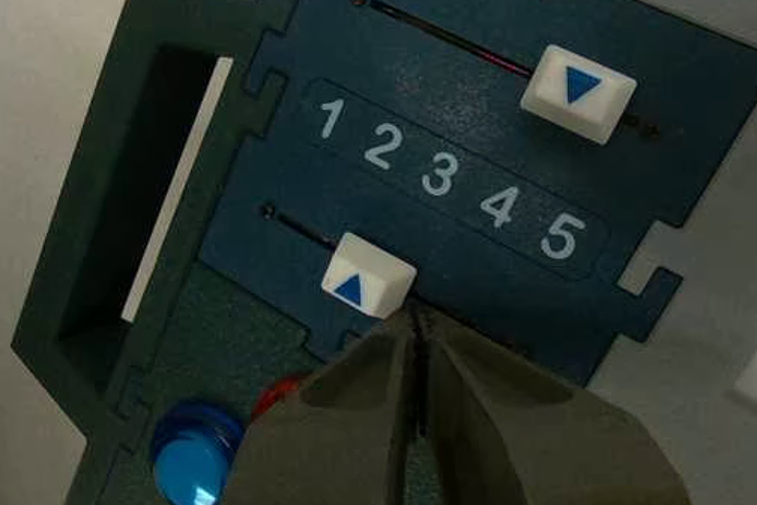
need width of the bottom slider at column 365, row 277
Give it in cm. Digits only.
1.9
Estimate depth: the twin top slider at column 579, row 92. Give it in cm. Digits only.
12.1
